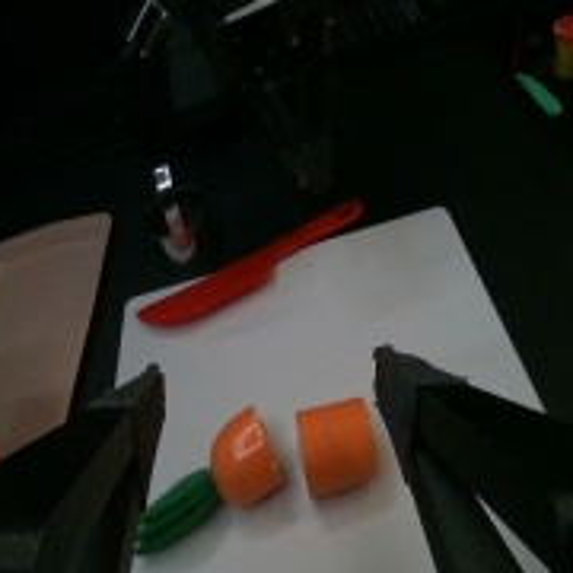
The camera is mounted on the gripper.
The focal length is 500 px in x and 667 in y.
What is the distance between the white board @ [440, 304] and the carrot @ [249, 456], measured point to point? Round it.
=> Estimated: 17 cm.
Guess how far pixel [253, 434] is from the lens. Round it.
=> Around 28 cm.
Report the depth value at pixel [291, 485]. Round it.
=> Approximately 31 cm.
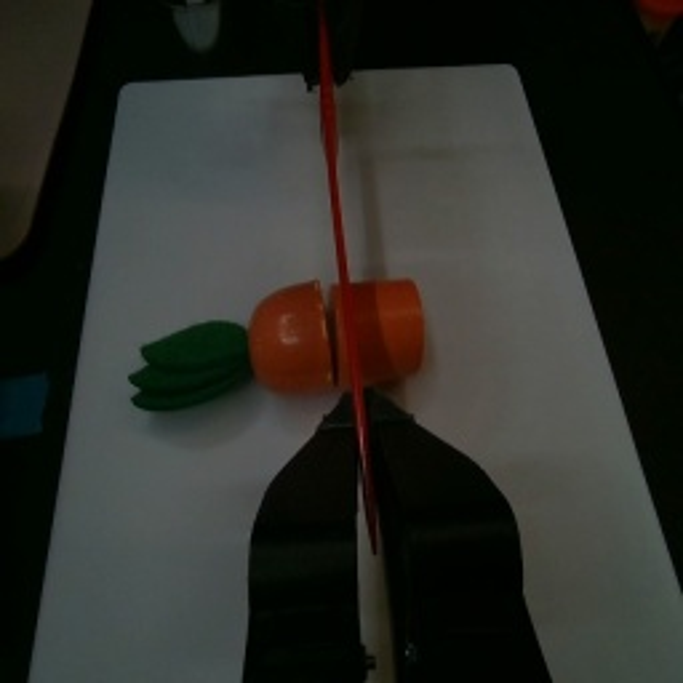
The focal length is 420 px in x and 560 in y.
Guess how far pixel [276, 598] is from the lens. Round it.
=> Around 7 cm.
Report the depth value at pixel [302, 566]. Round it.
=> Approximately 7 cm.
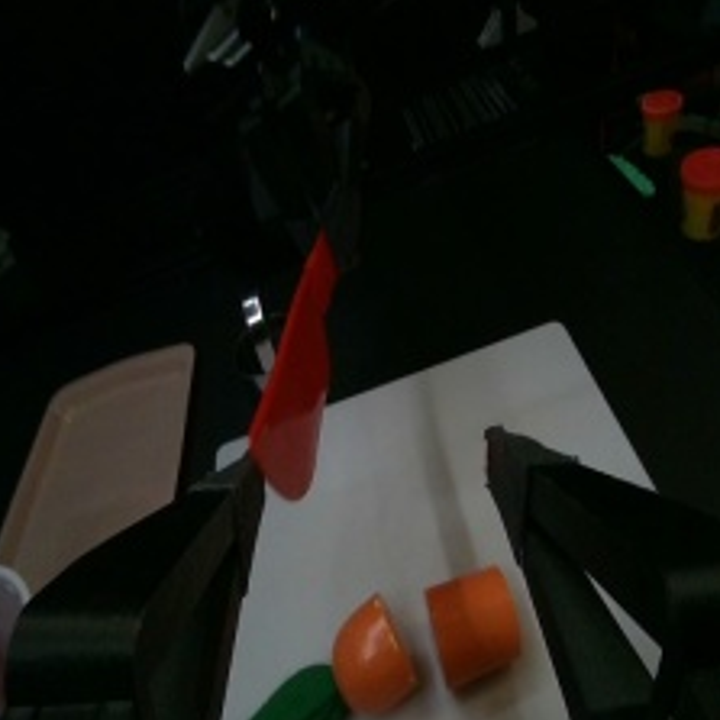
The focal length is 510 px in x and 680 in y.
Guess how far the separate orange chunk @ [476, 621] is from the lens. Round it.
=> Around 25 cm.
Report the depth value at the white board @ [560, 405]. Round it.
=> Approximately 37 cm.
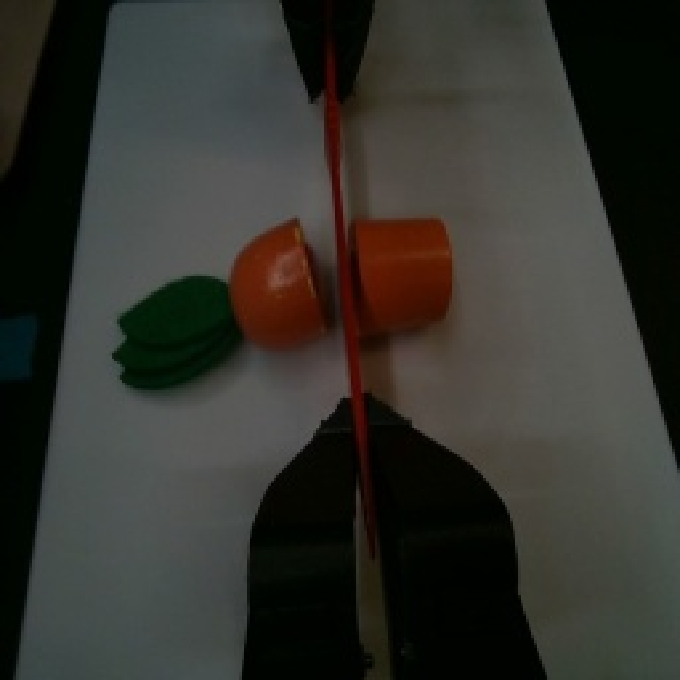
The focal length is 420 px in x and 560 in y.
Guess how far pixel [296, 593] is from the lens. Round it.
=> Around 7 cm.
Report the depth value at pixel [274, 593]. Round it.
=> Approximately 7 cm.
